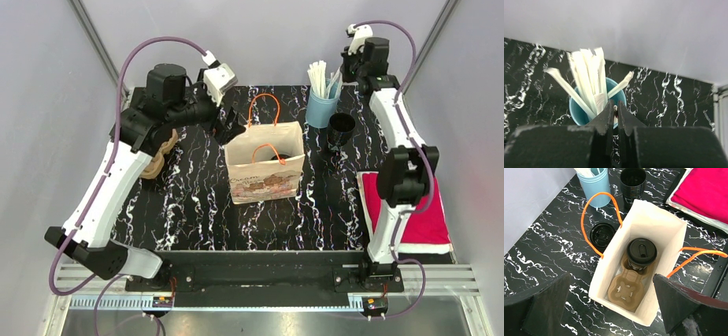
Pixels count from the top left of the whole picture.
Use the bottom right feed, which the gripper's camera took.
- distance left right from fingers to the loose black lid at (602, 234)? Answer in meters. No need to be exact. Digits only. Use signs: + is right.
= -0.04
- Is the brown cardboard carrier at (625, 294) found on the right side of the jaws from the camera's view? Return a boolean.
= True
- Sideways move to line up with the bag at (664, 229), please. Answer in meters. No need to be exact. Digits only. Positive means right.
= 0.12
